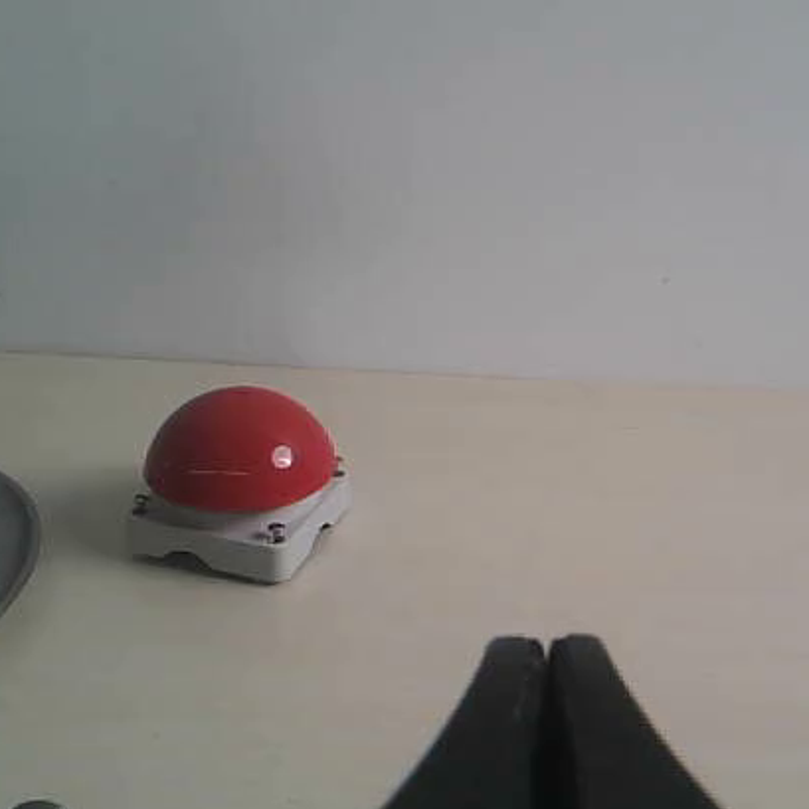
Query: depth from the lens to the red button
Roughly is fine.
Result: Maybe 46 cm.
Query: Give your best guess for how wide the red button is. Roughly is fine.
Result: Probably around 9 cm.
